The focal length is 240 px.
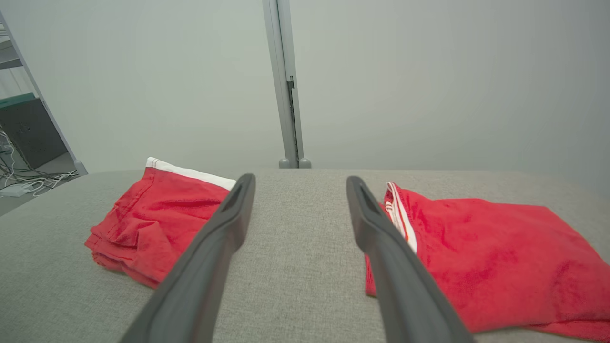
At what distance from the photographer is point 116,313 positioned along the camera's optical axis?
214mm

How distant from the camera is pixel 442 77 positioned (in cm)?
58.0

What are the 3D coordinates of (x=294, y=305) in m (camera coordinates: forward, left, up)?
(0.205, 0.007, -0.121)

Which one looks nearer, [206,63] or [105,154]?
[206,63]

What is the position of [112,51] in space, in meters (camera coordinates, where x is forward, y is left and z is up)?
(0.737, 0.621, 0.384)

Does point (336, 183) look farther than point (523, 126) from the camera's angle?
No

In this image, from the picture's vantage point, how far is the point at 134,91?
79.3cm

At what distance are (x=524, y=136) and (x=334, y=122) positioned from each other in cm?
51.0

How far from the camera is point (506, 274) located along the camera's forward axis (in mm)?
186

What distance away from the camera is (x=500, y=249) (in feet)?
0.671

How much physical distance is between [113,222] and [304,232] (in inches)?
8.63

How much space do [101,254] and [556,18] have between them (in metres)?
0.912

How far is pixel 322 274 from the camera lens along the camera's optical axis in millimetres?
229

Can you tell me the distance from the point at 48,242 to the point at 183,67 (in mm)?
577

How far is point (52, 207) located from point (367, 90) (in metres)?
0.739

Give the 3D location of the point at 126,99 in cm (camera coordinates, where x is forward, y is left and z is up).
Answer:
(81.5, 63.0, 24.8)

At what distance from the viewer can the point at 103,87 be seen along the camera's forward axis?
0.812m

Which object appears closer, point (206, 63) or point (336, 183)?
point (336, 183)

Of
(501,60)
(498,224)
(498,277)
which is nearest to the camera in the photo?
(498,277)

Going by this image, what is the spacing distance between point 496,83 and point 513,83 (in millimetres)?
38

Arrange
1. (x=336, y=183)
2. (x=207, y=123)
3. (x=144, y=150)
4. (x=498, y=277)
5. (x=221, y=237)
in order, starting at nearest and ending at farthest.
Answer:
(x=221, y=237) → (x=498, y=277) → (x=336, y=183) → (x=207, y=123) → (x=144, y=150)

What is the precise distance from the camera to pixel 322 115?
698mm

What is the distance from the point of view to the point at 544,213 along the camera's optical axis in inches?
10.04
